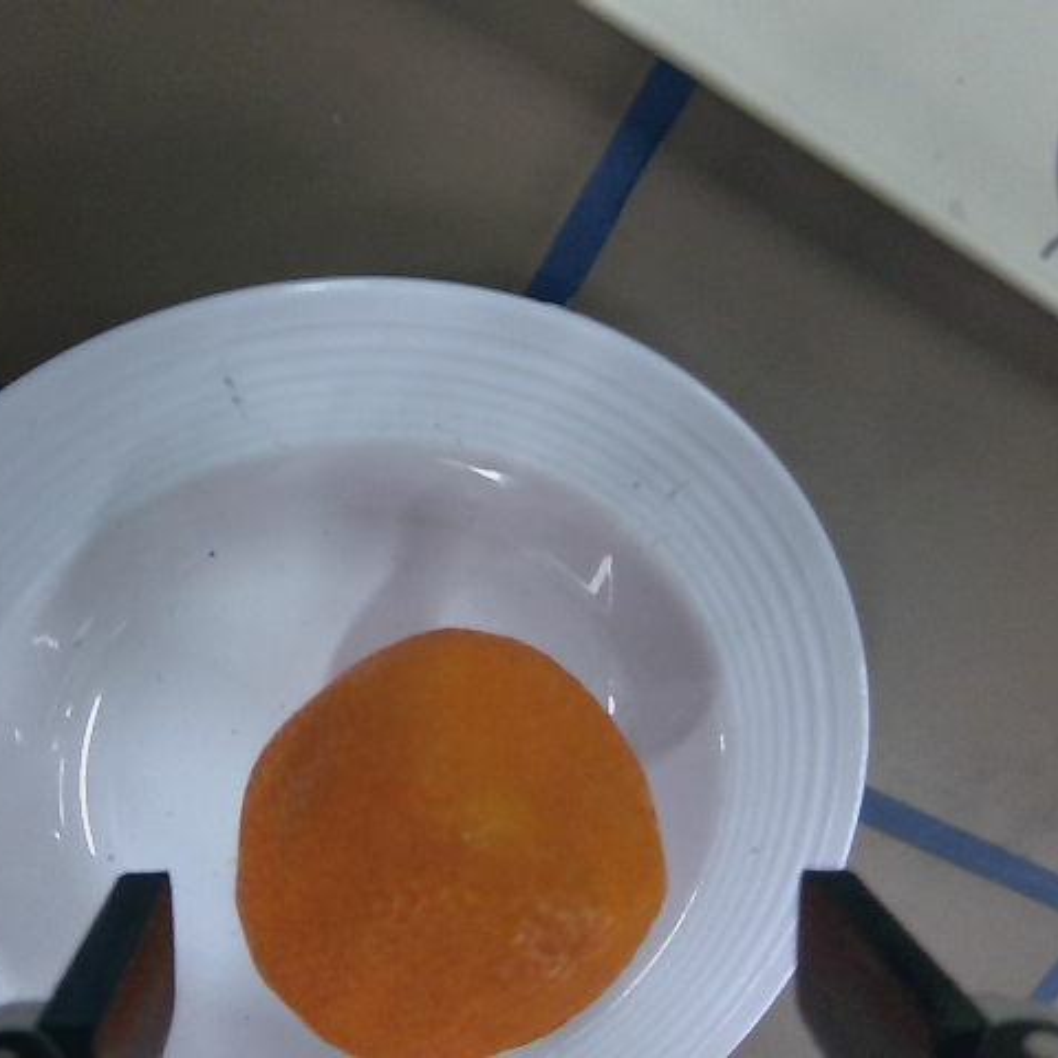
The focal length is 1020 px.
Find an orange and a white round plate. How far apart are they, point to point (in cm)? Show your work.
Orange: pixel (450, 858), depth ≈ 16.5 cm
White round plate: pixel (265, 483), depth ≈ 19.2 cm
Difference across the image ≈ 7.0 cm
Depth difference = 19.2 - 16.5 = 2.7 cm
Distance = √(difference across the image² + depth difference²) = √(7.0² + 2.7²) = 7.5 cm
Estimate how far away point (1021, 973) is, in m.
0.30
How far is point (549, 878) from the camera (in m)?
0.17
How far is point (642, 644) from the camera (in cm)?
22.2
